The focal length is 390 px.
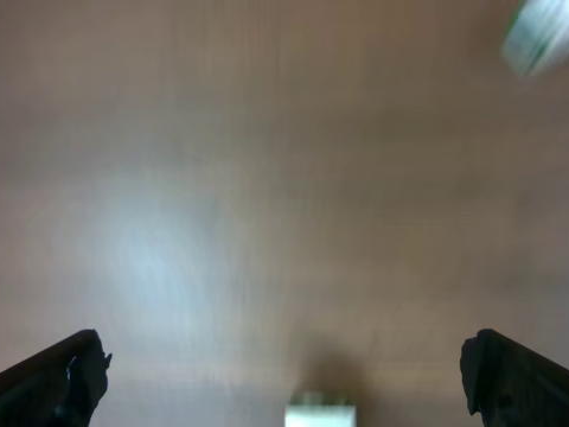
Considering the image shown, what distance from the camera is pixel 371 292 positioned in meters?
0.21

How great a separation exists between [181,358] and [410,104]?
7.77 inches

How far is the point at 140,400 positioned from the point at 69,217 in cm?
11.8

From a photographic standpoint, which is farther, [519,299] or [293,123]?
[293,123]

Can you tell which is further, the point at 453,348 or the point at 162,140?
the point at 162,140

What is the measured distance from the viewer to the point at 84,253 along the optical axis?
9.14 inches

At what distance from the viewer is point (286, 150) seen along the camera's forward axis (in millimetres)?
234

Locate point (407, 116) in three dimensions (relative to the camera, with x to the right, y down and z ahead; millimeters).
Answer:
(74, -58, 230)

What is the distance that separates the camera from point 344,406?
0.19 meters

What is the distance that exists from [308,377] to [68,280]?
151 mm

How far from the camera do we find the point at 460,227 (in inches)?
8.23

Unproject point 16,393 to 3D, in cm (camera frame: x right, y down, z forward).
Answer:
(-4.6, 3.1, 6.7)

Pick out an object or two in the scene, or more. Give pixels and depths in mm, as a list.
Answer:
- smeared green-and-white block (545, 30): 203 mm

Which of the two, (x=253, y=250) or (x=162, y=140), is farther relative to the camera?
(x=162, y=140)

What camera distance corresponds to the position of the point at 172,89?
257mm

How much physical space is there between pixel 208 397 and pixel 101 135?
6.93 inches

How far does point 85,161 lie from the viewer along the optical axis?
0.25 meters

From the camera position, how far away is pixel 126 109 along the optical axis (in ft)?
0.84
